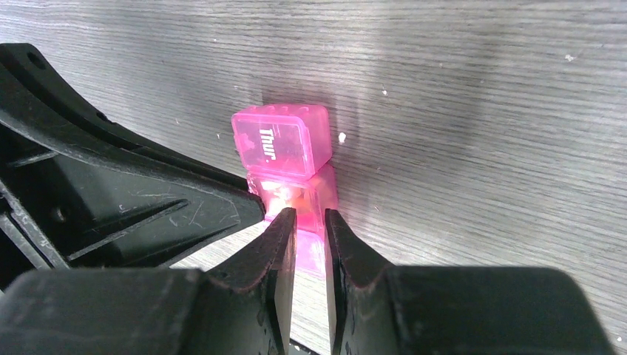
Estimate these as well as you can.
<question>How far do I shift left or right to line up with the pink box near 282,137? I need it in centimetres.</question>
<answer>Left 1.0 cm.</answer>
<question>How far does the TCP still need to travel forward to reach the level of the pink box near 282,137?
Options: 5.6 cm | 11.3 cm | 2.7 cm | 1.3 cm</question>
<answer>1.3 cm</answer>
